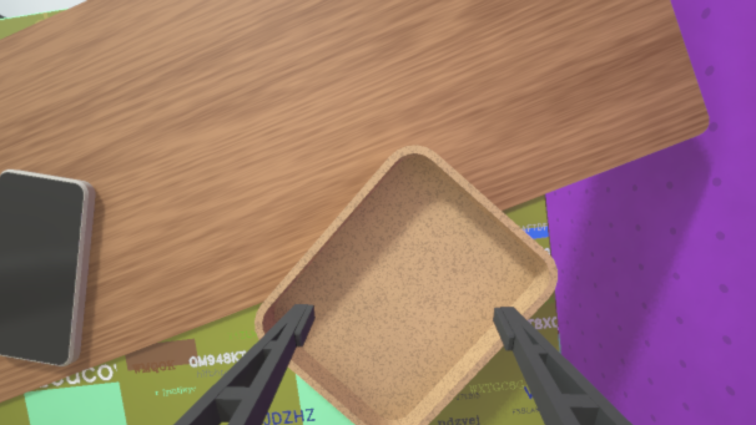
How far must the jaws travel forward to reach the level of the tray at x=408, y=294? 10.4 centimeters along the approach axis.
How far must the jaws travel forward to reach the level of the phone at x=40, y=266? 10.4 centimeters along the approach axis.
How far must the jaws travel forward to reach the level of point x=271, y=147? 13.6 centimeters along the approach axis.
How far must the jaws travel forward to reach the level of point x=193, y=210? 12.3 centimeters along the approach axis.
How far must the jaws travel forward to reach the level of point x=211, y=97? 14.5 centimeters along the approach axis.
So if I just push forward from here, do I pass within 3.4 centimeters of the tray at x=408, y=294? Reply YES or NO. NO.
